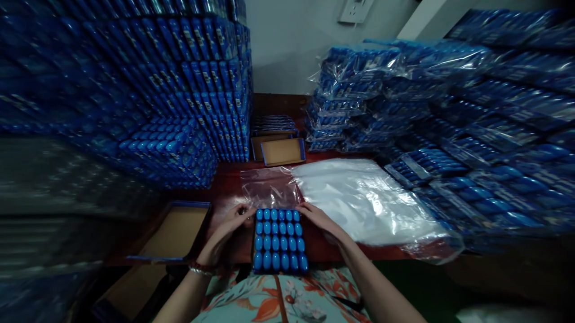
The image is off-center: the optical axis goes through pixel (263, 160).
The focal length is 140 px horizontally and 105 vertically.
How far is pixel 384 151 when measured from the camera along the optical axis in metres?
0.621

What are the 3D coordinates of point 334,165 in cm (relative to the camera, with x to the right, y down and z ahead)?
(28.3, 2.6, 56.6)

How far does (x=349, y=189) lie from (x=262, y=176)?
12.39 inches

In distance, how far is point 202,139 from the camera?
425mm

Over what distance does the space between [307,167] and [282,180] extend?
0.128 meters

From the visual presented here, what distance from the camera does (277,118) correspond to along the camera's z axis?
0.660 metres

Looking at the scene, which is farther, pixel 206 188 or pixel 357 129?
pixel 357 129

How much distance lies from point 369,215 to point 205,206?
0.495 metres

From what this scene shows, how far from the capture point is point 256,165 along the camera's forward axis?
606 mm

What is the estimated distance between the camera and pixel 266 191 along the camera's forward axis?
496 millimetres

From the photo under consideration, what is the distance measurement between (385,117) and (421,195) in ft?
1.210

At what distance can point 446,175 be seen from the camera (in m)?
0.425

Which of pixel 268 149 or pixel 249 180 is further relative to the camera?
pixel 268 149

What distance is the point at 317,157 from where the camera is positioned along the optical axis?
65.0 cm

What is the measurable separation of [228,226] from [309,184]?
1.060 feet

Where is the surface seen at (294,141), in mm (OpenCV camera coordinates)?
(133, -106, 609)

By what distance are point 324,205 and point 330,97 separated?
17.71 inches

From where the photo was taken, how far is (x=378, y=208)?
17.23 inches

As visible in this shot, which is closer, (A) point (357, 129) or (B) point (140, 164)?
(B) point (140, 164)

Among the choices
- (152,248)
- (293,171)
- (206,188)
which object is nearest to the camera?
(152,248)

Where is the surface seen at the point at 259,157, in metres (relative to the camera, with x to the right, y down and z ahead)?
(-0.019, -0.015, 0.620)

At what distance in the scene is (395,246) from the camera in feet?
1.219

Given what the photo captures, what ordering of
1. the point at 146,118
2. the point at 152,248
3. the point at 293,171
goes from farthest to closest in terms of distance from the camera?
the point at 293,171 > the point at 146,118 > the point at 152,248
